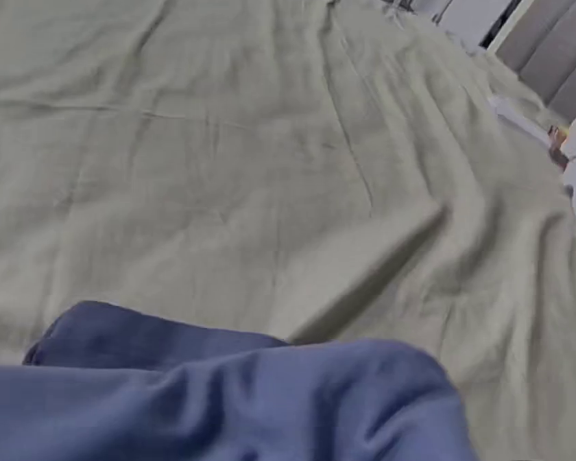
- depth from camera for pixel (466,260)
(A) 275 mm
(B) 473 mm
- A
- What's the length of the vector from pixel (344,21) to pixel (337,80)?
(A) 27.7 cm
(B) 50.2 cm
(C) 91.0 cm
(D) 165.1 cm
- A
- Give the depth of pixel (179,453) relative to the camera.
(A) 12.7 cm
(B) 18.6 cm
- A
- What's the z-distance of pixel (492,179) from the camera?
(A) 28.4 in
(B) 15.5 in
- B
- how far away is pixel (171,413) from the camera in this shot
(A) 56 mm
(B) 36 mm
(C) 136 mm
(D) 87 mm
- C
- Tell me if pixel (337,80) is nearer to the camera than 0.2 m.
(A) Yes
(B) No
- B
